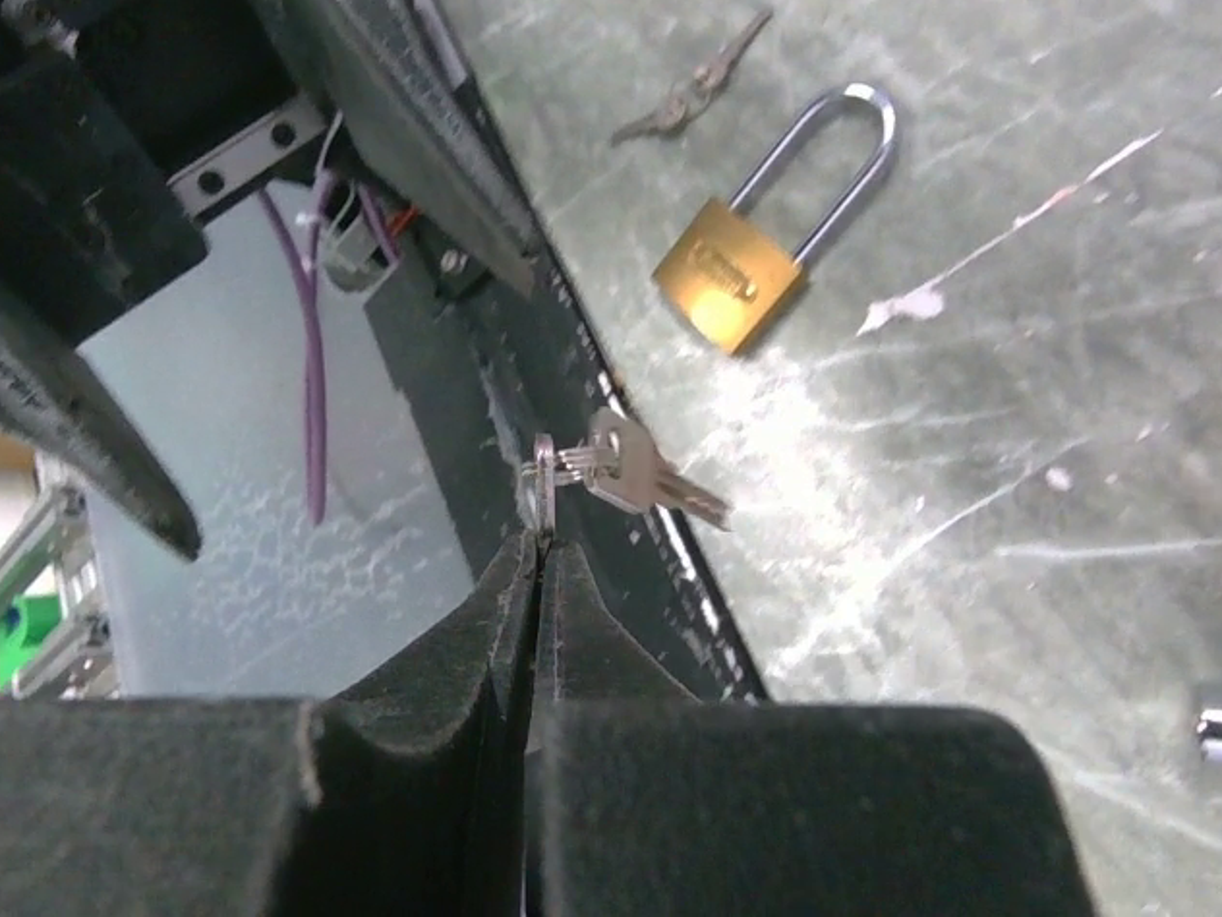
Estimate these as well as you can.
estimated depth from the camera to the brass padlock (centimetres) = 35.0
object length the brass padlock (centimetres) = 11.6
